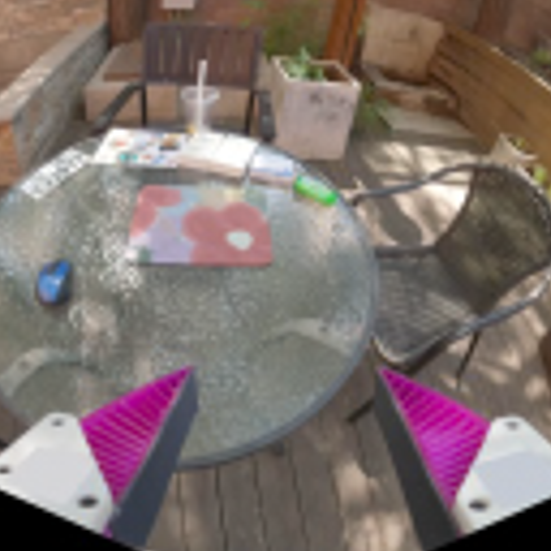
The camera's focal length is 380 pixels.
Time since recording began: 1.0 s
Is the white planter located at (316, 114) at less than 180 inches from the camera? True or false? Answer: True.
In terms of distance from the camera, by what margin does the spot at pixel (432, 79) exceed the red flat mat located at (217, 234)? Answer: by 102.0 inches
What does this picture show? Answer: A gripper with two pink-lined fingers faces a round glass patio table holding a floral-patterned mat, papers, a cup with a straw and a few small objects, with metal chairs and a planter around it on a wooden deck.
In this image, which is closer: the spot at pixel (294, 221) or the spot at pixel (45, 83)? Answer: Going with the spot at pixel (294, 221).
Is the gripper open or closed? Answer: It is open.
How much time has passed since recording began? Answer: 1.0 s
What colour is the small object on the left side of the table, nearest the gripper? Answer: It is blue and black.
